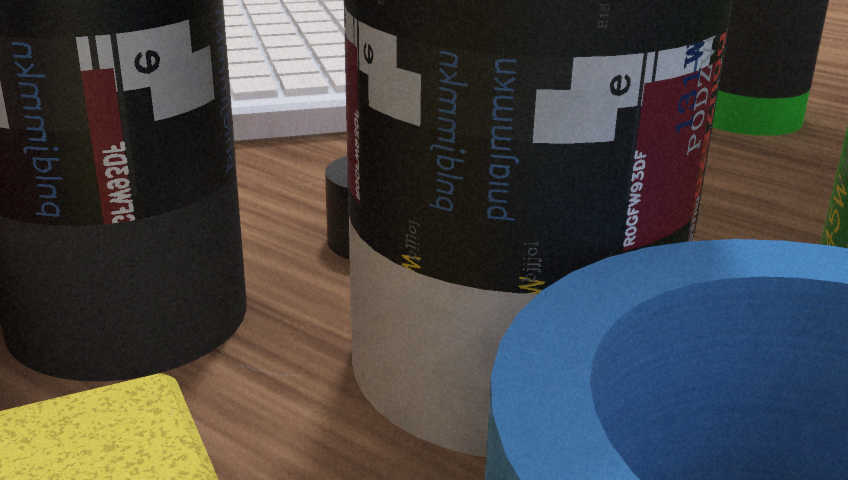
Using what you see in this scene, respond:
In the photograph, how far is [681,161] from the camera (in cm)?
18.0

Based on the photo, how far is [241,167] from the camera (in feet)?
1.092

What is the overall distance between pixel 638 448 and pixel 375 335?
5.9 cm

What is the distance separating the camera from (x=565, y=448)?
0.128m

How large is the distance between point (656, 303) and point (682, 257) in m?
0.016

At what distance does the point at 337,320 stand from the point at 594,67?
11.1cm

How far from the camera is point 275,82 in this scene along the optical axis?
37.2 centimetres

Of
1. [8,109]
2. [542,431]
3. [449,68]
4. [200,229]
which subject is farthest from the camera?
[200,229]

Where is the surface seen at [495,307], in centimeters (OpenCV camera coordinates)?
(1.4, 1.3, 18.3)

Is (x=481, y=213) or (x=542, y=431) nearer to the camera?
(x=542, y=431)

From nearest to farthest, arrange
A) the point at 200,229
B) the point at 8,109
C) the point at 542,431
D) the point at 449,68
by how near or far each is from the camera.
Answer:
the point at 542,431 → the point at 449,68 → the point at 8,109 → the point at 200,229

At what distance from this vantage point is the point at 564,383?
5.57 inches

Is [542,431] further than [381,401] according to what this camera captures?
No

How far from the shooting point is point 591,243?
0.580ft

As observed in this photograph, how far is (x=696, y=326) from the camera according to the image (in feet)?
0.569

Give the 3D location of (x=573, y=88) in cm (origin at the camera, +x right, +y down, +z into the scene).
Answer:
(2.5, -2.6, 16.2)

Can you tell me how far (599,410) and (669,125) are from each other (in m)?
0.052

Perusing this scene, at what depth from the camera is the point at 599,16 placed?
0.157 meters

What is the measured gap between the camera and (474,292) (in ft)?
0.599

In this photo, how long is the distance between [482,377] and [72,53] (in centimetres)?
10.2

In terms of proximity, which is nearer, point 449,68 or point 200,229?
point 449,68

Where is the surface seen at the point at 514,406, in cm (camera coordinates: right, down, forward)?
(1.3, 2.4, 13.6)
